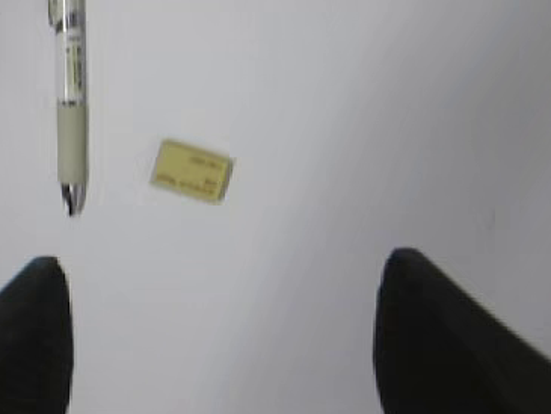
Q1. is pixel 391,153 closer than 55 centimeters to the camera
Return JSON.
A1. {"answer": true}

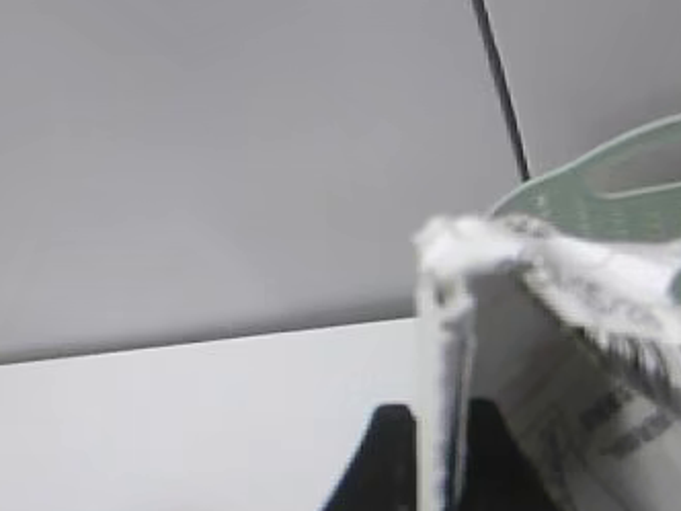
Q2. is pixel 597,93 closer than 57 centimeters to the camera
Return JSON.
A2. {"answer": true}

